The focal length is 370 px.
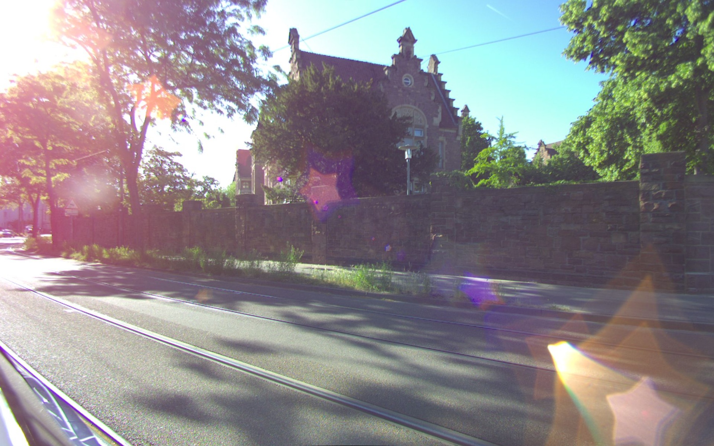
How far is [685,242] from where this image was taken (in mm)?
7258

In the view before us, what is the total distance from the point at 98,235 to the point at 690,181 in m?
32.5

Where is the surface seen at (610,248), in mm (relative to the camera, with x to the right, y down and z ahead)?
(5645, 571, 8083)

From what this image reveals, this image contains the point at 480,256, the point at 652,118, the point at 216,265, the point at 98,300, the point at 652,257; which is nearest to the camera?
the point at 652,257

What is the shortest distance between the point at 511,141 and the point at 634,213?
41122mm

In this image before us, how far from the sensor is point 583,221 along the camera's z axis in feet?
27.6

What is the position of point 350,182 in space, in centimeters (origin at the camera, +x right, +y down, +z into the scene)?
(-5, -205, 2006)

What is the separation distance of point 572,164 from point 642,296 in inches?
2757

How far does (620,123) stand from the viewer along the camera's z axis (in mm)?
14301

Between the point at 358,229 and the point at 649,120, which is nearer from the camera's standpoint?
the point at 358,229

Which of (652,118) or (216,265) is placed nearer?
(216,265)

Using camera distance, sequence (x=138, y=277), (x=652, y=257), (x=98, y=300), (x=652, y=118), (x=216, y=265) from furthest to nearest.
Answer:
(x=652, y=118), (x=138, y=277), (x=216, y=265), (x=98, y=300), (x=652, y=257)

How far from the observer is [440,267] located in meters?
10.5

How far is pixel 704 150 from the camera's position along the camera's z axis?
13717 millimetres

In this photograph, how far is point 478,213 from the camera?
9.93 metres

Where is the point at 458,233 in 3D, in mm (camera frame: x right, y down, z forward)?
(2962, 309, 10250)

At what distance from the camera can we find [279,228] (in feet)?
48.9

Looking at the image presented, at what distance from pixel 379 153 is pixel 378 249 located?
6465 millimetres

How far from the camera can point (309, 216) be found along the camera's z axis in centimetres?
1383

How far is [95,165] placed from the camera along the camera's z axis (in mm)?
36447

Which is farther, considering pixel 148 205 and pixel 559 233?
pixel 148 205

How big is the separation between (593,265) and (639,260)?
2.66 feet

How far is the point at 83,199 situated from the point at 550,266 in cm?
4166
